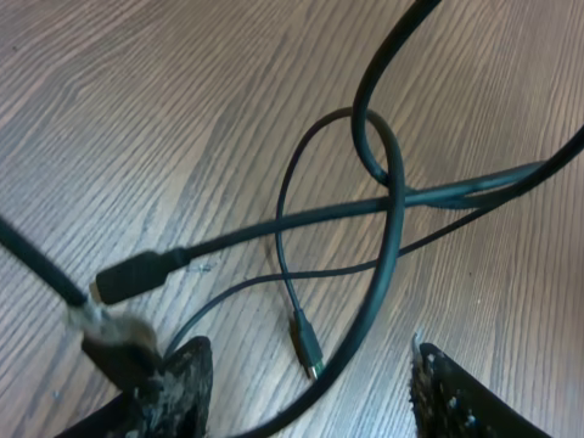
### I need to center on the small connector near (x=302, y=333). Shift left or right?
left

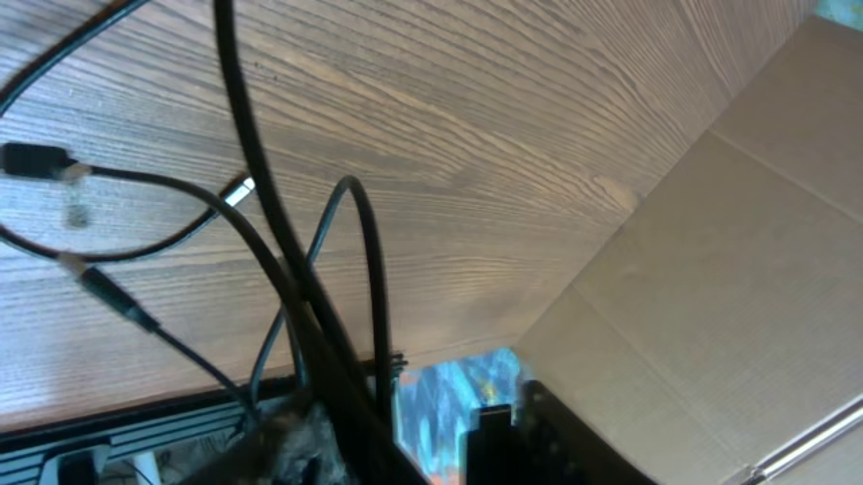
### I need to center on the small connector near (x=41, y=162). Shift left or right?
left

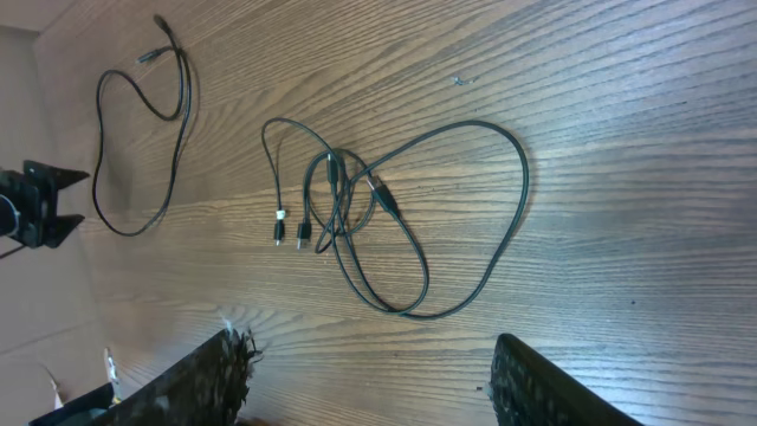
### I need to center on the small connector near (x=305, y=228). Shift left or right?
left

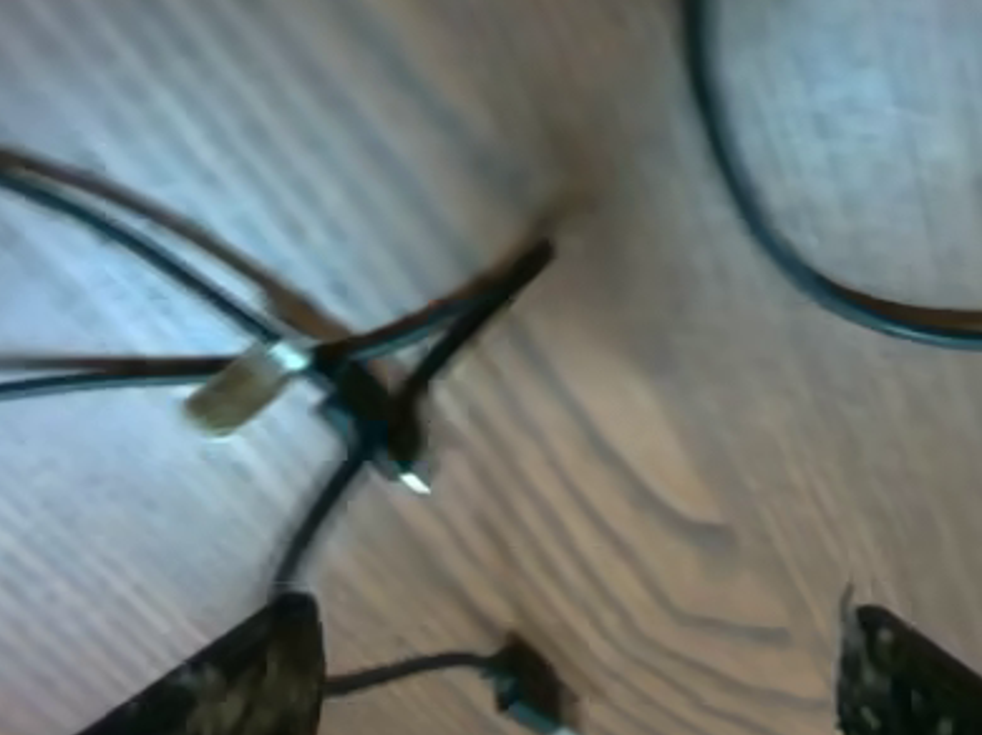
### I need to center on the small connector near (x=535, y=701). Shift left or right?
left

